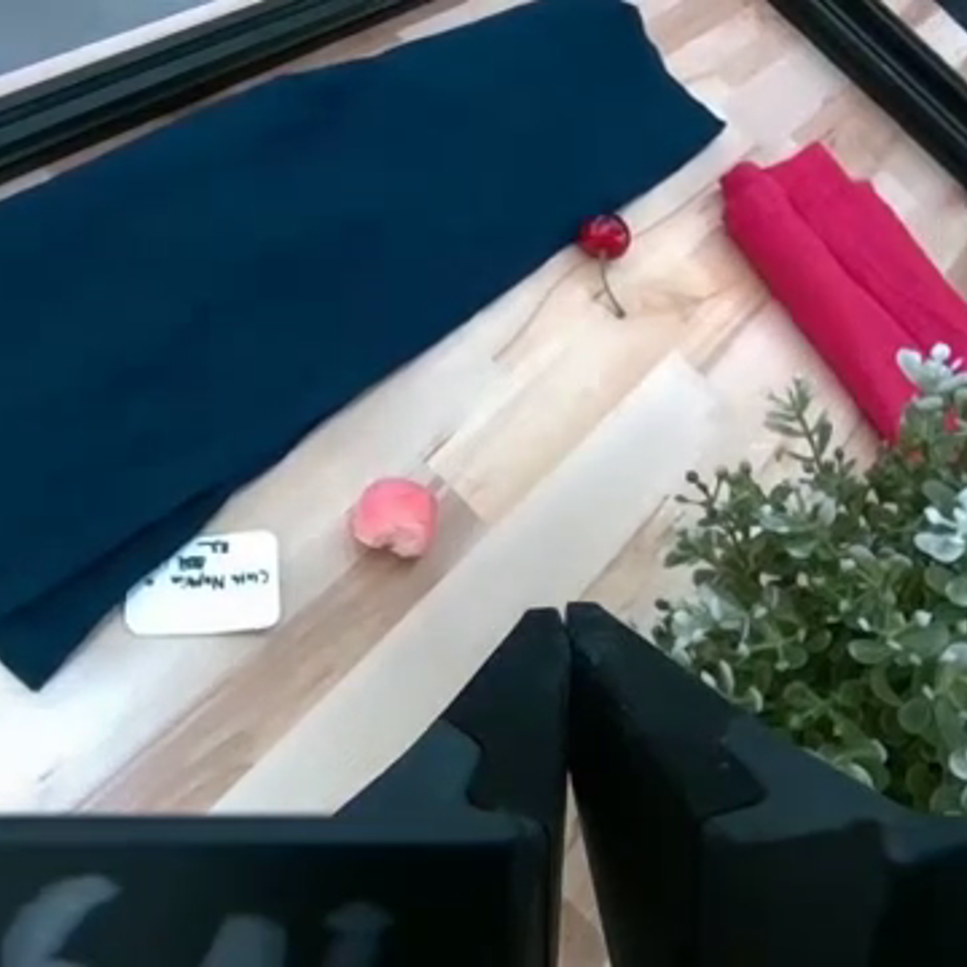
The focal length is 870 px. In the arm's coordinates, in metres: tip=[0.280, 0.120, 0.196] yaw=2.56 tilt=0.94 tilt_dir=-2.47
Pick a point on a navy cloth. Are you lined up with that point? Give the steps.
Navy cloth: at (60, 372)
Going straight down, the gripper lands at: (264, 849)
Offset right in the image: about -0.091 m
Offset up in the image: about 0.150 m
Image right, in the arm's axes = (cos(yaw), sin(yaw)) = (cos(2.56), sin(2.56)) = (-0.836, 0.549)
Image up, in the arm's axes = (-sin(yaw), cos(yaw)) = (-0.549, -0.836)
Move = offset right * image right + offset up * image up = -0.091 * (-0.836, 0.549) + 0.150 * (-0.549, -0.836) = (-0.006, -0.175) m
Goal = tip + move = (0.280, 0.120) + (-0.006, -0.175) = (0.274, -0.055) m
Distance to move = sqrt((-0.006)^2 + (-0.175)^2) = 0.175 m
Lined up (within 0.02 m)? 0.175 >= 0.02, so no
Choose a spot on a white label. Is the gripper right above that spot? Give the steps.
White label: at (210, 592)
Going straight down, the gripper lands at: (264, 849)
Offset right in the image: about -0.028 m
Offset up in the image: about 0.080 m
Image right, in the arm's axes = (cos(yaw), sin(yaw)) = (cos(2.56), sin(2.56)) = (-0.836, 0.549)
Image up, in the arm's axes = (-sin(yaw), cos(yaw)) = (-0.549, -0.836)
Move = offset right * image right + offset up * image up = -0.028 * (-0.836, 0.549) + 0.080 * (-0.549, -0.836) = (-0.021, -0.082) m
Goal = tip + move = (0.280, 0.120) + (-0.021, -0.082) = (0.259, 0.038) m
Distance to move = sqrt((-0.021)^2 + (-0.082)^2) = 0.085 m
Lined up (within 0.02 m)? 0.085 >= 0.02, so no
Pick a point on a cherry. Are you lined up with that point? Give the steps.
Cherry: at (605, 237)
Going straight down, the gripper lands at: (264, 849)
Offset right in the image: about 0.127 m
Offset up in the image: about 0.284 m
Image right, in the arm's axes = (cos(yaw), sin(yaw)) = (cos(2.56), sin(2.56)) = (-0.836, 0.549)
Image up, in the arm's axes = (-sin(yaw), cos(yaw)) = (-0.549, -0.836)
Move = offset right * image right + offset up * image up = 0.127 * (-0.836, 0.549) + 0.284 * (-0.549, -0.836) = (-0.262, -0.168) m
Goal = tip + move = (0.280, 0.120) + (-0.262, -0.168) = (0.018, -0.048) m
Distance to move = sqrt((-0.262)^2 + (-0.168)^2) = 0.311 m
Lined up (within 0.02 m)? 0.311 >= 0.02, so no
